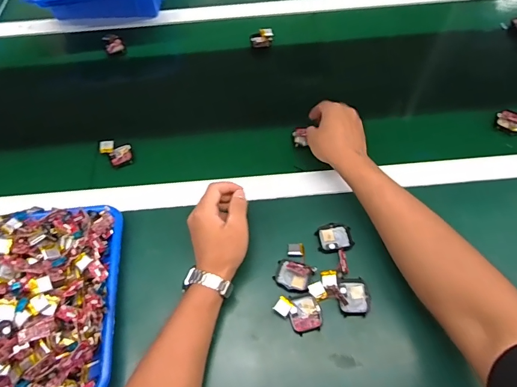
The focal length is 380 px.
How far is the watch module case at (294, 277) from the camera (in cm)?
49.5
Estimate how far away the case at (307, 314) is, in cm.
47.5
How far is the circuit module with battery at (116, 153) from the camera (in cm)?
61.9
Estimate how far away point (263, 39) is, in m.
0.743
